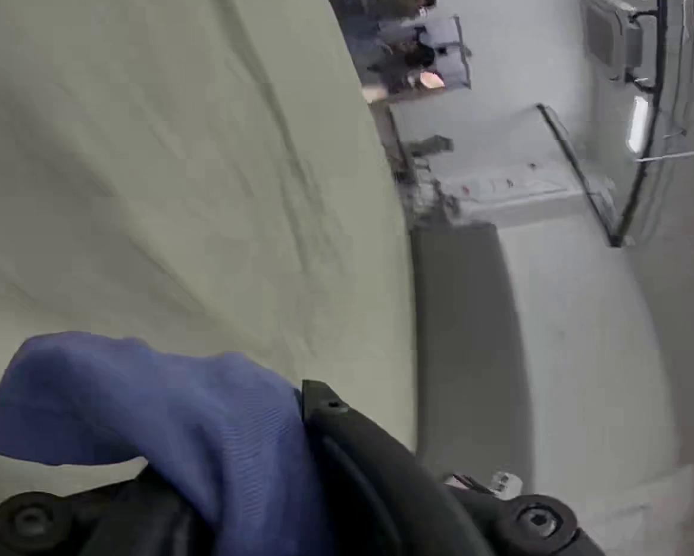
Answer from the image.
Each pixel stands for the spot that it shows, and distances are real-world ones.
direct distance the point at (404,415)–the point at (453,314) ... 0.6 m
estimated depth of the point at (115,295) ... 0.2 m
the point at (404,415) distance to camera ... 1.2 m
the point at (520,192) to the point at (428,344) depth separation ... 6.1 m
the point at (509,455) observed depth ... 1.1 m
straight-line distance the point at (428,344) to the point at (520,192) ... 7.7 m
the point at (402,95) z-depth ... 6.8 m
